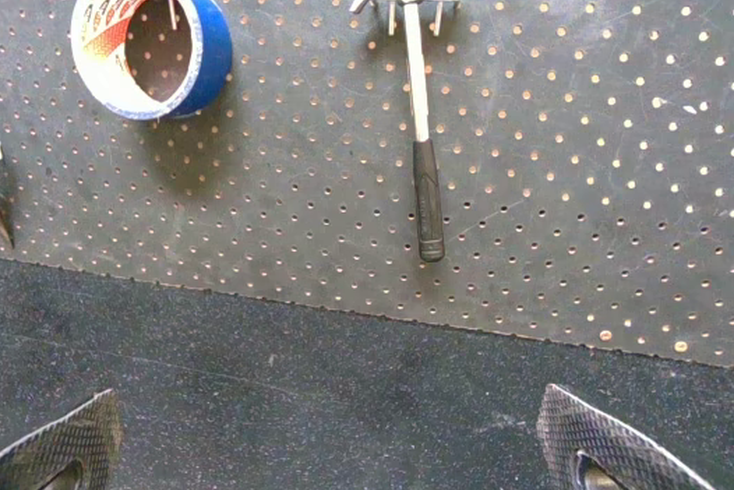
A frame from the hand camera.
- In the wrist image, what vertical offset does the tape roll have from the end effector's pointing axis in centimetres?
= up: 4.1
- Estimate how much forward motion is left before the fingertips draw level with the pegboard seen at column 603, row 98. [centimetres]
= 22.8
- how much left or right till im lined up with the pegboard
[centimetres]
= right: 16.8
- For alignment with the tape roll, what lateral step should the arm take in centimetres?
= left: 16.2
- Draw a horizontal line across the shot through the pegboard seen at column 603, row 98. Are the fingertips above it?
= no
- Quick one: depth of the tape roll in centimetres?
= 31.6
